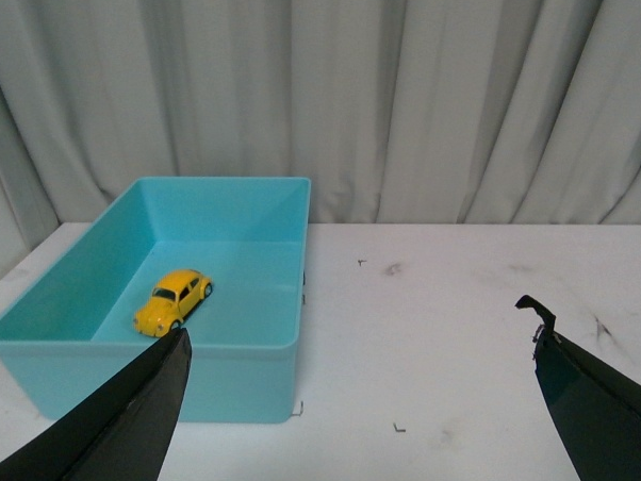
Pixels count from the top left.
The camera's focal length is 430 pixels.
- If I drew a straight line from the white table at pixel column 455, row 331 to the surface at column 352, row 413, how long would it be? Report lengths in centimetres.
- Roughly 16.3 centimetres in a straight line.
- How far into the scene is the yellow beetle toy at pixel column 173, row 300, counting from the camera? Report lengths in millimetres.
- Looks like 450 millimetres.
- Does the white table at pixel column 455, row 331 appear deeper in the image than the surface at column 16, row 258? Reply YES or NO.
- NO
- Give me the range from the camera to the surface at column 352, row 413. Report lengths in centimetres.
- It's about 37.9 centimetres away.
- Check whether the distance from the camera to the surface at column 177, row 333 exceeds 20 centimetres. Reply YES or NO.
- NO
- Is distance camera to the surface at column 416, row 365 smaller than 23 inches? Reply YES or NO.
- YES
